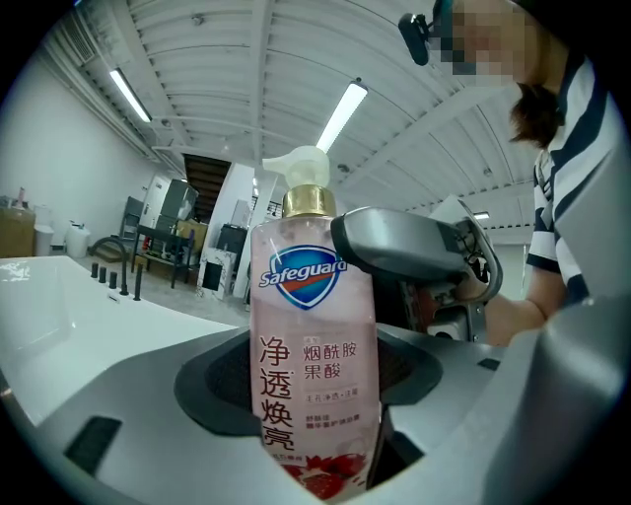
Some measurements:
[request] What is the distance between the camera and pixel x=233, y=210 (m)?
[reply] Its depth is about 3.5 m.
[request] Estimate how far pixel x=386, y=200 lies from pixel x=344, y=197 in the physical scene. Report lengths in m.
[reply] It's about 1.0 m.
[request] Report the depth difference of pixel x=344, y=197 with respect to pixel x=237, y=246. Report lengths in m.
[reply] By about 0.7 m.
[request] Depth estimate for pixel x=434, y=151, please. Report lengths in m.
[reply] Somewhere near 1.5 m.
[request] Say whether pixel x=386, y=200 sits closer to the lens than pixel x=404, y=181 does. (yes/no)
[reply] No.
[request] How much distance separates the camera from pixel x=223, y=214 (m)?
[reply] Its depth is about 3.0 m.
